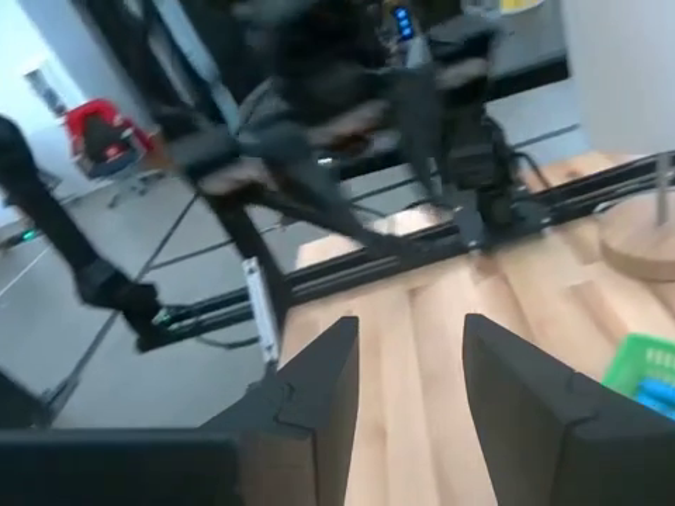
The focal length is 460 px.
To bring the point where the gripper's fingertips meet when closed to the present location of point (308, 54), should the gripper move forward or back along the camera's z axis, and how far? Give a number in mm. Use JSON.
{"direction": "forward", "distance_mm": 127}

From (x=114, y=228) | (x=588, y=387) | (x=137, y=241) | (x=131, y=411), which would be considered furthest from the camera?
(x=114, y=228)

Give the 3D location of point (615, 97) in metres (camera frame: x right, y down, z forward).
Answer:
(0.261, -0.146, 0.407)

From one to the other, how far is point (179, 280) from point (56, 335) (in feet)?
2.655

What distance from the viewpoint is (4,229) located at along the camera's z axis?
196.85 inches

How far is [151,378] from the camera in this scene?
219.5 cm

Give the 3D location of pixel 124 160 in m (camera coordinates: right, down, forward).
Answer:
(-2.125, -0.924, 4.713)

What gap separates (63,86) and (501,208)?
17.167 ft

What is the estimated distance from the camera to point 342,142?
26.2 centimetres

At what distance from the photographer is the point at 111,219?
4.535 metres

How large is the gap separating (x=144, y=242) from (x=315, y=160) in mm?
3755

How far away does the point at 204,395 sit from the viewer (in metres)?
1.949

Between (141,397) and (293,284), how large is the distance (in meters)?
1.686

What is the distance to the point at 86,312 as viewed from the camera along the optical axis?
9.809 ft

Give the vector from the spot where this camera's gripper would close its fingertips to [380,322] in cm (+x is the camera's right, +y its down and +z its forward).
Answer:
(4.2, 7.7, 51.9)

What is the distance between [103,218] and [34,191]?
4448 millimetres

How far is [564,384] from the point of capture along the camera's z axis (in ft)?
0.224

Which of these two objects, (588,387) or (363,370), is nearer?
(588,387)

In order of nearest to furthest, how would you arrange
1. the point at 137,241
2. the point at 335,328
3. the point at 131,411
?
the point at 335,328 → the point at 131,411 → the point at 137,241

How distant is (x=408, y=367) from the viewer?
1.779 feet

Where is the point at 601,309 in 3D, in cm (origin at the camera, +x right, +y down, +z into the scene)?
(30.1, 6.5, 49.5)

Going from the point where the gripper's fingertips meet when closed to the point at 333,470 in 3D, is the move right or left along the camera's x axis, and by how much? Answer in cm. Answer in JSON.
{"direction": "left", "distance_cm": 1.9}

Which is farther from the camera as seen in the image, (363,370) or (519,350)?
(363,370)

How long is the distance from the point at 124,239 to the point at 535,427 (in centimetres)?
422.1

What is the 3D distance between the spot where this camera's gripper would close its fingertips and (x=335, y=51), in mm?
179

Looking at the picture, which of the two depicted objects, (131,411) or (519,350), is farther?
(131,411)

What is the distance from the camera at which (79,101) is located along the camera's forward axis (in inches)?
187.58
